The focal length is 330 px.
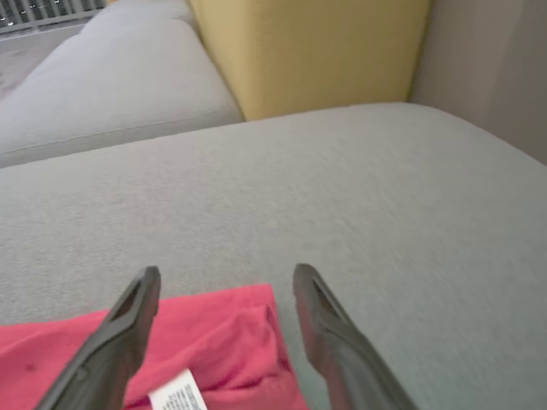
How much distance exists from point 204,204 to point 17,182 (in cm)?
25.0

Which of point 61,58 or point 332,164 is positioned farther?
point 61,58

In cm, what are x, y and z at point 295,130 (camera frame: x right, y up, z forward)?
(2.8, 9.7, 45.9)

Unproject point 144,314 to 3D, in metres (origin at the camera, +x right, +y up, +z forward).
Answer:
(-0.034, -0.030, 0.085)

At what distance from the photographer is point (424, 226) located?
0.305 metres

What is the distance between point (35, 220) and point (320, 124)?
36.6 cm

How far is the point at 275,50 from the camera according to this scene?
22.53 inches

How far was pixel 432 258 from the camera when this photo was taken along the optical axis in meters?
0.277

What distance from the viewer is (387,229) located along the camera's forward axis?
300 mm

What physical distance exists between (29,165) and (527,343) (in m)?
0.536

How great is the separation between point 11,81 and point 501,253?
118.35 inches

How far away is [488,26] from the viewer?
49.0 centimetres

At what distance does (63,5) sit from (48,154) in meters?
3.735

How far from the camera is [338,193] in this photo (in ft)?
1.108

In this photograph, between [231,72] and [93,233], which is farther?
[231,72]

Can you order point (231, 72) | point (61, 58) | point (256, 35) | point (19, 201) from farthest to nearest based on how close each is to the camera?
point (61, 58), point (231, 72), point (256, 35), point (19, 201)

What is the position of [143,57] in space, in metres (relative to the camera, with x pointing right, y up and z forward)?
(-0.346, 0.397, 0.874)

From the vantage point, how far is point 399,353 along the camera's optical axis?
0.218 meters

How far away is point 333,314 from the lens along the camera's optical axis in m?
0.092

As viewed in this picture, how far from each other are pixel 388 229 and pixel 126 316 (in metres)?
0.255

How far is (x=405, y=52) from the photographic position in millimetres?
620

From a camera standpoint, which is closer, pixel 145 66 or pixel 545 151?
pixel 545 151

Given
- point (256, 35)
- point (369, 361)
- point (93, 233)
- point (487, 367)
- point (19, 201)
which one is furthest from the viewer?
point (256, 35)
